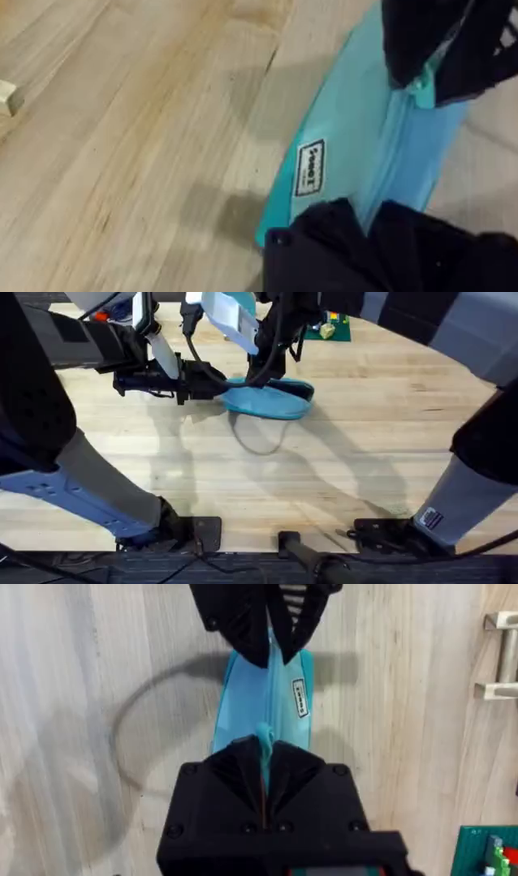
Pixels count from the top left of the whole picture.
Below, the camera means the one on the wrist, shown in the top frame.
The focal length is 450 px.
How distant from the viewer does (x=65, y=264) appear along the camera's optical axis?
0.783 ft

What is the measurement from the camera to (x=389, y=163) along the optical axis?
19.6 centimetres

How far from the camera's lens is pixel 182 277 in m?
0.242

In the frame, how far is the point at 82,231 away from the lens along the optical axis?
9.86 inches

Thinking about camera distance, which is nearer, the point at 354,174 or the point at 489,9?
the point at 489,9

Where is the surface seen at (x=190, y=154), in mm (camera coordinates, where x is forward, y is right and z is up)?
(290, -45, -5)

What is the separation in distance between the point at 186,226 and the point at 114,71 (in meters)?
0.132

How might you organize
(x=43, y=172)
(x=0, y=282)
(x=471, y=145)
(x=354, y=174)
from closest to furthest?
1. (x=354, y=174)
2. (x=0, y=282)
3. (x=43, y=172)
4. (x=471, y=145)

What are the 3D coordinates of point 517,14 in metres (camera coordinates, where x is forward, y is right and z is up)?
(0.176, 0.099, 0.050)

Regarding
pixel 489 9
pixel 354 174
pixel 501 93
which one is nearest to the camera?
pixel 489 9

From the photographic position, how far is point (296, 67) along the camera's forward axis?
1.143ft

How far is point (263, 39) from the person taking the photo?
361mm

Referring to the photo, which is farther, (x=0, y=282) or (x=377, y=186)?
(x=0, y=282)

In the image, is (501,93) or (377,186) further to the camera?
(501,93)

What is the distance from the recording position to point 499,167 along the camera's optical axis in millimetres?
318

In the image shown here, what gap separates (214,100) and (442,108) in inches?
6.03

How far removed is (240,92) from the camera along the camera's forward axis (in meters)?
0.326

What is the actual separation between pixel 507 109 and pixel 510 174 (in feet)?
0.207

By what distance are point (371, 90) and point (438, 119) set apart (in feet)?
0.134

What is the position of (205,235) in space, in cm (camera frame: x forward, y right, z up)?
(25.9, -3.2, -5.2)

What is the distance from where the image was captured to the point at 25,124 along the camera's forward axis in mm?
287

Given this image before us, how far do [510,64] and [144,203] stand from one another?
0.200 metres

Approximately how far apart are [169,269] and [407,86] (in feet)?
0.516
